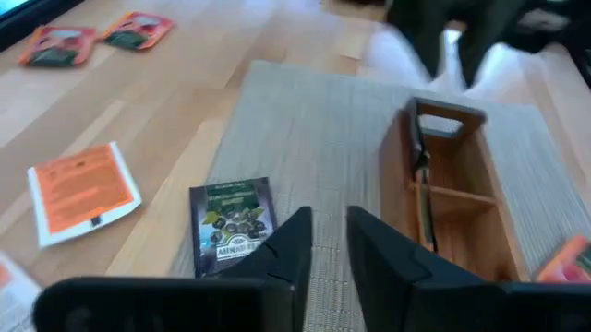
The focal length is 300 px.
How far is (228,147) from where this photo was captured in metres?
0.281

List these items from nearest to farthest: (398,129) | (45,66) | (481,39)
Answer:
(481,39)
(398,129)
(45,66)

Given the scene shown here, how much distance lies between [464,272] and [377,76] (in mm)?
365

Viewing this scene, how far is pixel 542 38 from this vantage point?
0.244 m

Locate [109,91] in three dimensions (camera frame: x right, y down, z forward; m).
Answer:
(-0.196, -0.080, 0.307)

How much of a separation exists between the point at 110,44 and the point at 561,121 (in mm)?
575

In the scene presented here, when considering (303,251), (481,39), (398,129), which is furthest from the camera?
(398,129)

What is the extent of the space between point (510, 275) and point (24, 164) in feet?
1.224

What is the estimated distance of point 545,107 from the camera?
0.398 m

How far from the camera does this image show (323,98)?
1.137 feet

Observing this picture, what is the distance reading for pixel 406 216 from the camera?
0.208m

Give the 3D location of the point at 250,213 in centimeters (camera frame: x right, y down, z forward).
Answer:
(-3.7, 3.5, 23.6)

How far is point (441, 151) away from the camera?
11.45 inches

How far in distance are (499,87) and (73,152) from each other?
1.674 ft

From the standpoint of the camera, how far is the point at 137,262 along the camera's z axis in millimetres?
204

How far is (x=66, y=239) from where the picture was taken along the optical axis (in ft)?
0.675

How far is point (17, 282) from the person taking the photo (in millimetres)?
184

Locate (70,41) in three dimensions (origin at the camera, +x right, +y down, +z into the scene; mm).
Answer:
(-263, -148, 342)

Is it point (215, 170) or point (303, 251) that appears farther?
point (215, 170)

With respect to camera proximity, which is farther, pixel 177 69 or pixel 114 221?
pixel 177 69

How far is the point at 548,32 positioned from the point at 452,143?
0.111m

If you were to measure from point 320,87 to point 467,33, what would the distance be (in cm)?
16.4

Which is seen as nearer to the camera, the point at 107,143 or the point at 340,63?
the point at 107,143
